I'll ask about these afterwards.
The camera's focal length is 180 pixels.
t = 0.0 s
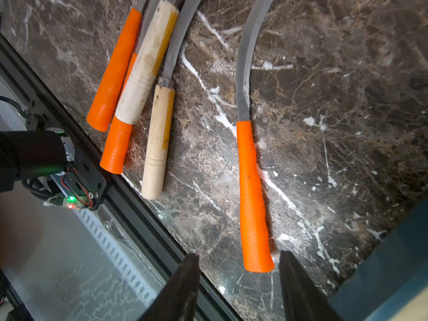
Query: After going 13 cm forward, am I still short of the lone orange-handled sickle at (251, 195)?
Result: No.
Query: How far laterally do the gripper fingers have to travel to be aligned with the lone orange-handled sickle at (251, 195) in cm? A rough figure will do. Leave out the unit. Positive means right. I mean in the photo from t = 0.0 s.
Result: +1
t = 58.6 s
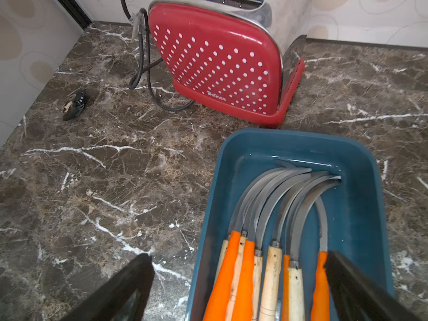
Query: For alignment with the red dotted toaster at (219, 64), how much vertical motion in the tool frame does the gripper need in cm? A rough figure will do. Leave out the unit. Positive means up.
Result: +9
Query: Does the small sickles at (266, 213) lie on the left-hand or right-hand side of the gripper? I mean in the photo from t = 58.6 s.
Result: right
